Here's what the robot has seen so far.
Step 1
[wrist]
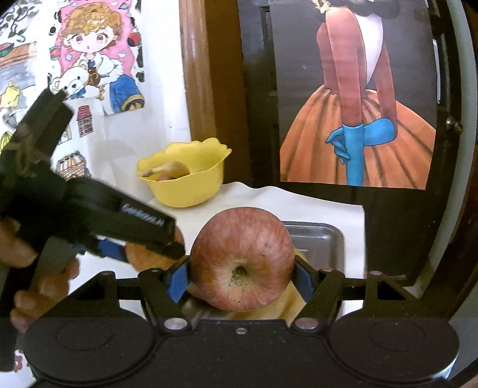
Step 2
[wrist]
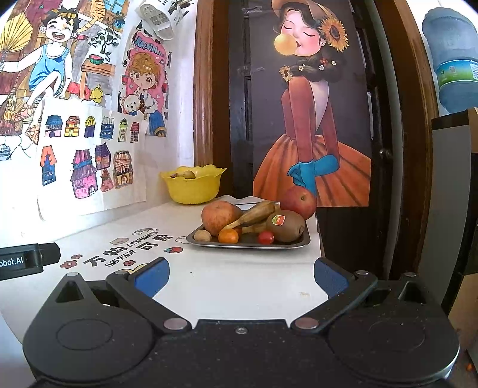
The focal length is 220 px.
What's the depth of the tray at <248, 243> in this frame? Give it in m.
0.365 m
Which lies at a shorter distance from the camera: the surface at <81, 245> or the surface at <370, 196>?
the surface at <81, 245>
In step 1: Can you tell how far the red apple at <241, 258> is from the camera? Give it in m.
0.112 m
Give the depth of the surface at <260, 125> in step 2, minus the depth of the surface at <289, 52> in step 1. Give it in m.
0.420 m
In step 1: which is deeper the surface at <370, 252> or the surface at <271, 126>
the surface at <370, 252>
